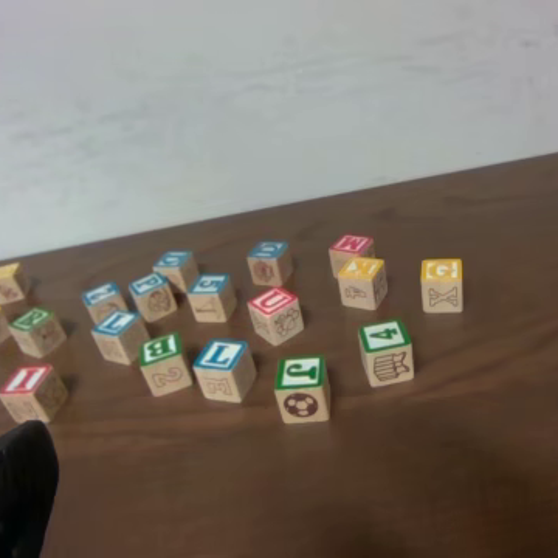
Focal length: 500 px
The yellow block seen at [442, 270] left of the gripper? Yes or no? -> No.
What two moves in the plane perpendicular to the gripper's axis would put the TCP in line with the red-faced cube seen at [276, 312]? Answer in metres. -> 0.018 m to the left / 0.112 m down.
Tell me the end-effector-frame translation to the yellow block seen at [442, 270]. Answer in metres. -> 0.109 m to the right / 0.084 m down / 0.281 m forward.
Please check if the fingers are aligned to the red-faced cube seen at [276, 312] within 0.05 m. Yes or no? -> No.
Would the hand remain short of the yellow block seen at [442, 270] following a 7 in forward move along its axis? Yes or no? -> Yes.
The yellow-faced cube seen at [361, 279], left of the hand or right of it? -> Right.
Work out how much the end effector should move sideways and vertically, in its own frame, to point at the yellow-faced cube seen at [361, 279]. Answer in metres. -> 0.049 m to the right / 0.096 m down.
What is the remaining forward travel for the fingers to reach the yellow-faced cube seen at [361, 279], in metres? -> 0.289 m.
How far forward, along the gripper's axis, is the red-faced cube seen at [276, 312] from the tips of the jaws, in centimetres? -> 26.5 cm.
